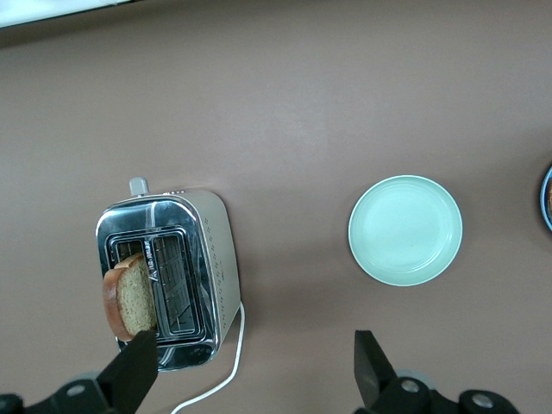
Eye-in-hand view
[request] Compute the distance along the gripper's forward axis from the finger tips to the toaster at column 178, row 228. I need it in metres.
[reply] 0.285 metres
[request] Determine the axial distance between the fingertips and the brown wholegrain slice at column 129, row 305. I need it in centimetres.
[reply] 26.3 centimetres
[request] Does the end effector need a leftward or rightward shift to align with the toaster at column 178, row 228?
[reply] Left
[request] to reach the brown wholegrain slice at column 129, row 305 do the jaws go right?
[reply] No
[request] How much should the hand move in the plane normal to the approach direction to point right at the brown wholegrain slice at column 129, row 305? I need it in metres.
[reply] 0.185 metres left; 0.085 metres down
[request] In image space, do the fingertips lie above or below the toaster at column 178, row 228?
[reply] Below
